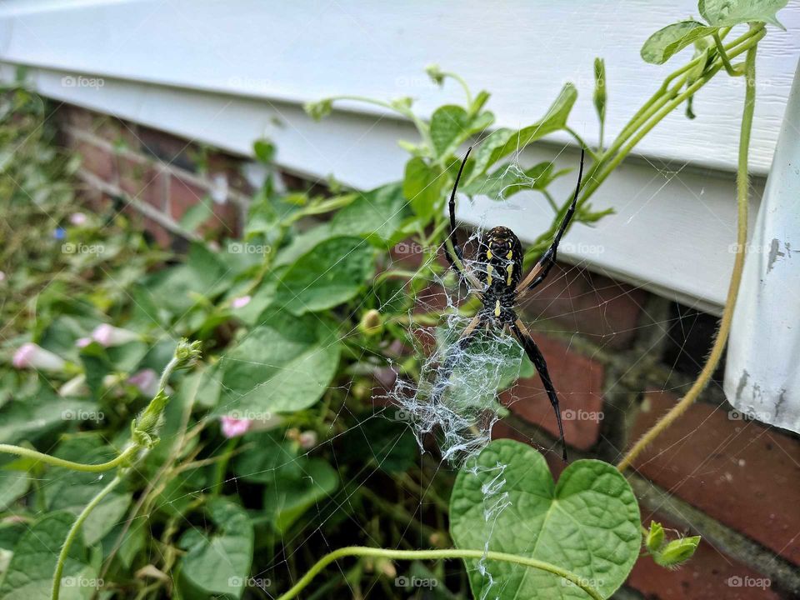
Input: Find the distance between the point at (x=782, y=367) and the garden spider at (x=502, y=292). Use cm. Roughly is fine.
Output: Approximately 8 centimeters
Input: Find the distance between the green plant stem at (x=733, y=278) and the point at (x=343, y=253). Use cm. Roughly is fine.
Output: Approximately 12 centimeters
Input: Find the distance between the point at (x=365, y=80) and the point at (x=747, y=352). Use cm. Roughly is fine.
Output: Approximately 20 centimeters
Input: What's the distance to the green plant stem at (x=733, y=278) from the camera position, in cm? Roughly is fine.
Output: Approximately 21 centimeters
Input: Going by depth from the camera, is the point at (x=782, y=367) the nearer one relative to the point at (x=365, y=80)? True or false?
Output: True
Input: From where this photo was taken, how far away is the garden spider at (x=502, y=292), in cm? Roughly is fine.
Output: Approximately 23 centimeters
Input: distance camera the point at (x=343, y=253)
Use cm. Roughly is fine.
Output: Approximately 26 centimeters
